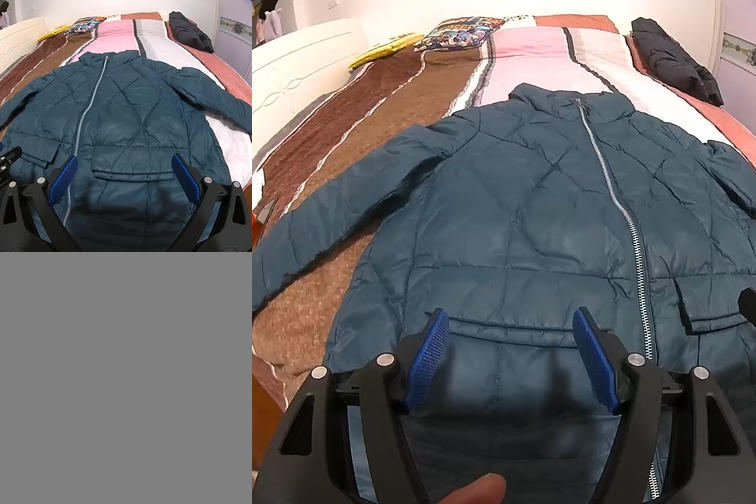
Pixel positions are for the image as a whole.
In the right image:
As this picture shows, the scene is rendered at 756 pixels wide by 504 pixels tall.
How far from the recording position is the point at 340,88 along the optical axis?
2.312ft

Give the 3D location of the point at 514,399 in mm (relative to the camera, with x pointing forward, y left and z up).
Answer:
(137, -6, -96)

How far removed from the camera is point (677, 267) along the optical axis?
0.178m

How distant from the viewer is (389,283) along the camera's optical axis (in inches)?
7.30

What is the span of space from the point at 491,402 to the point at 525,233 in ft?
0.443

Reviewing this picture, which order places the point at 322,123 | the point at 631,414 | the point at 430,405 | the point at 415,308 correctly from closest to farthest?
the point at 631,414 → the point at 430,405 → the point at 415,308 → the point at 322,123

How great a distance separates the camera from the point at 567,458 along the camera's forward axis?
11.0 cm

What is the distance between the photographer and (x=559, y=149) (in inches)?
11.35

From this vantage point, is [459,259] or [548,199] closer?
[459,259]

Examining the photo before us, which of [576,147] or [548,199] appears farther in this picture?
[576,147]

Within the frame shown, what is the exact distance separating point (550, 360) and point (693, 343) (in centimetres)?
12.8

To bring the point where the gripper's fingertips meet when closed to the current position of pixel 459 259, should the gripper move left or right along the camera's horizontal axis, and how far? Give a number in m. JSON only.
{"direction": "left", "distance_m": 0.038}

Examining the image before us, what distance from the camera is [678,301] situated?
0.535 ft

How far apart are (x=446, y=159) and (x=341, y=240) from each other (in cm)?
16.0

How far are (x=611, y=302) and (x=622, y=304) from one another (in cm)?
1.1

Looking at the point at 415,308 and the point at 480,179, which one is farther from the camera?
the point at 480,179

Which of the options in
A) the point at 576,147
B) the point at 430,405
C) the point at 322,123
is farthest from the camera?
the point at 322,123

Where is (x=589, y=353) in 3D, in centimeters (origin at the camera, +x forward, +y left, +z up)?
(8.8, -3.5, -4.1)

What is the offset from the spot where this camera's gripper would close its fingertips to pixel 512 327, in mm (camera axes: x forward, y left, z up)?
(29, -2, -16)

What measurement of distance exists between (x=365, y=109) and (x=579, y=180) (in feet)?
2.262

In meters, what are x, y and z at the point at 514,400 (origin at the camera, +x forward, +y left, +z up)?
(0.136, -0.006, -0.097)

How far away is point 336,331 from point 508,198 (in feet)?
0.657

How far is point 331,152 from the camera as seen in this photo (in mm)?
416

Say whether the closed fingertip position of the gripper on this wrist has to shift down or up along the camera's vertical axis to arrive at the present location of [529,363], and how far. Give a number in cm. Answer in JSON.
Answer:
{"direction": "down", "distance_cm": 3.9}

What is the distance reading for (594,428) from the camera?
0.120 meters

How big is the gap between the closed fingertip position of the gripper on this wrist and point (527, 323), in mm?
33

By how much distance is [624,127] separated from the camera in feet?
1.077
